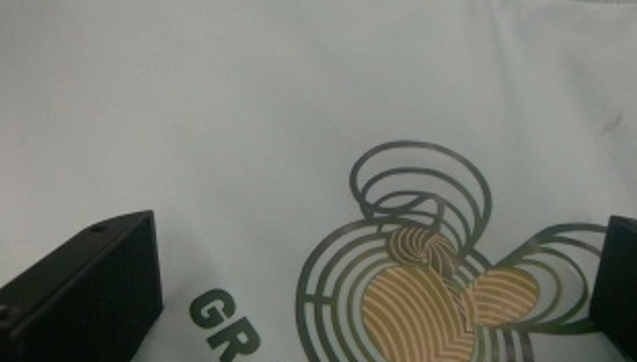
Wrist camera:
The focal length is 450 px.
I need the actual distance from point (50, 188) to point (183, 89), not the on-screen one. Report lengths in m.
Around 0.041 meters, point to point.
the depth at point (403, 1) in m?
It's about 0.139 meters away.
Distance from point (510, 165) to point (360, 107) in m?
Looks like 0.041 meters.
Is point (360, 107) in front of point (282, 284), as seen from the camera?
No
